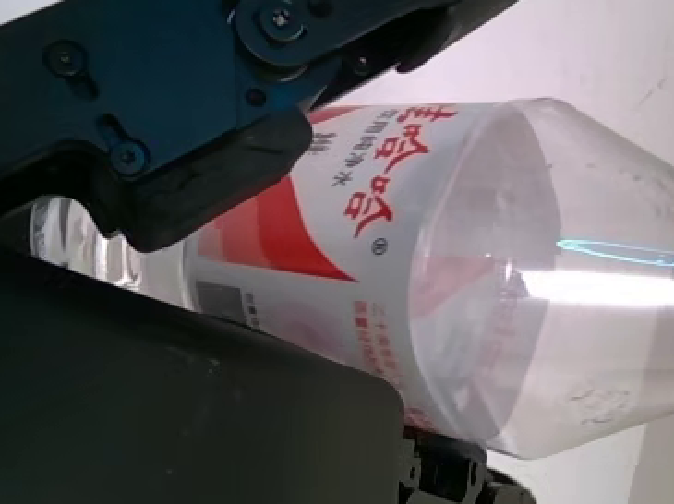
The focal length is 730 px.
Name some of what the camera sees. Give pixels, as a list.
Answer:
- bottle [527,253]

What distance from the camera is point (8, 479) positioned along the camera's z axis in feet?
0.18

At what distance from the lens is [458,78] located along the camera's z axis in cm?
32.5

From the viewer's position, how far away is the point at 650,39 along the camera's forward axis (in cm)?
55.5

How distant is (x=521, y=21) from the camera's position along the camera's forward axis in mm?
373

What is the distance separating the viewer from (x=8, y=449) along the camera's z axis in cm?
5.6

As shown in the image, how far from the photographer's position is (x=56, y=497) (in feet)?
0.19
